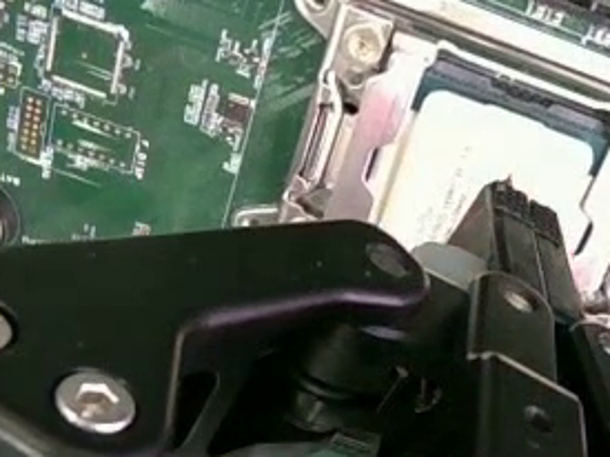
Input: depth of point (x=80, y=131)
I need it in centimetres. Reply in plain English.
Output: The camera sees point (x=80, y=131) at a depth of 21.3 cm.
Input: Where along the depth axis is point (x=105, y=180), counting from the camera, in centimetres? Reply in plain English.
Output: Relative to the camera, point (x=105, y=180) sits at a depth of 21.7 cm.
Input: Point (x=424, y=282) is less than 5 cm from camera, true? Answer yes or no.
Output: No.
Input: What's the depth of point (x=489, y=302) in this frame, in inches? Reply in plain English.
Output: Looking through the camera, point (x=489, y=302) is about 4.5 in away.
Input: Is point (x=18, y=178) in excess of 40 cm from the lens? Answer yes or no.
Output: No.
